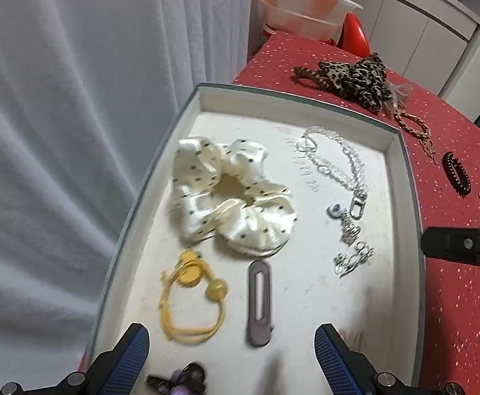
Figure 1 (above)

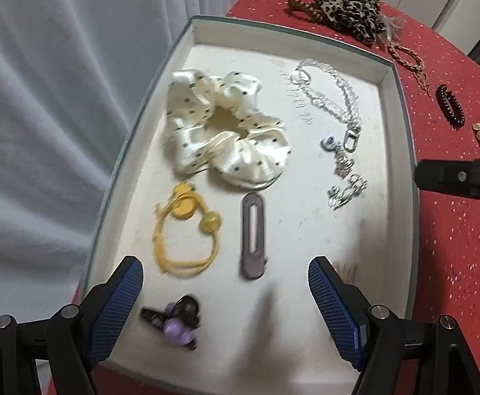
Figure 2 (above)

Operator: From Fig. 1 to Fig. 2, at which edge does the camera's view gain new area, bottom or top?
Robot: Bottom.
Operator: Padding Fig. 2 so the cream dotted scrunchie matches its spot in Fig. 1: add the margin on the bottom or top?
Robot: Top.
